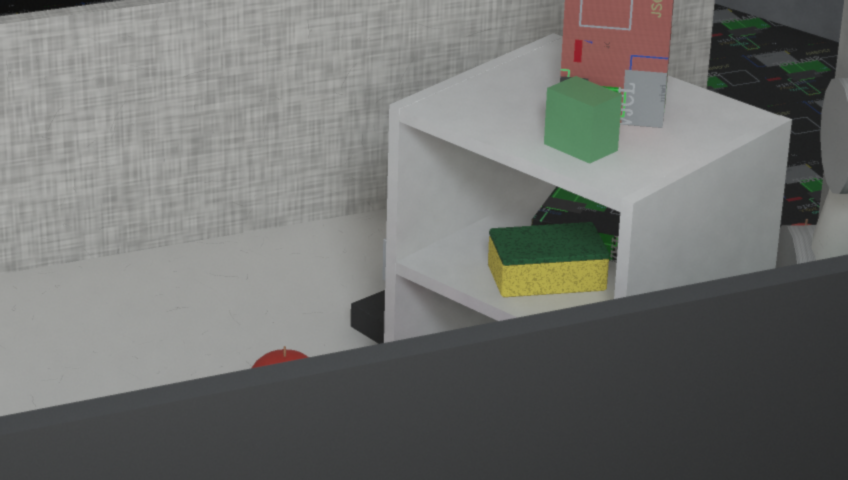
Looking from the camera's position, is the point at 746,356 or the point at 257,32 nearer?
the point at 746,356

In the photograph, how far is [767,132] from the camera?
6.909 feet

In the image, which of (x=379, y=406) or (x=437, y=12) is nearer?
(x=379, y=406)

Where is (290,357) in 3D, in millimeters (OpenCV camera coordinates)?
(-127, 112, 2246)

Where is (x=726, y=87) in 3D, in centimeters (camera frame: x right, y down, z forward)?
(66.2, -33.4, 516.3)

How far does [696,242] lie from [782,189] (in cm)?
13.3

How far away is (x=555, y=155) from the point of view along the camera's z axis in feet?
6.737

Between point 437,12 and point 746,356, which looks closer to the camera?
point 746,356

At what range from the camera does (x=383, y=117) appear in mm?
2617

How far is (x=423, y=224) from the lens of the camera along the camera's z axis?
7.269 feet

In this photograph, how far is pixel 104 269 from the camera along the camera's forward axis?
99.59 inches

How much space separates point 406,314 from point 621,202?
33.4 cm

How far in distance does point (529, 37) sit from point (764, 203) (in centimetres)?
57.0

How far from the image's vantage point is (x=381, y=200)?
266.5 cm

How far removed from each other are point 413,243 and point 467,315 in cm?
14.0

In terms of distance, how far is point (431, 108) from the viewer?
2.132 metres

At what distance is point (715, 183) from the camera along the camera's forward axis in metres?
2.067

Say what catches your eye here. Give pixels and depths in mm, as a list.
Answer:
- block (582, 119): 2029 mm
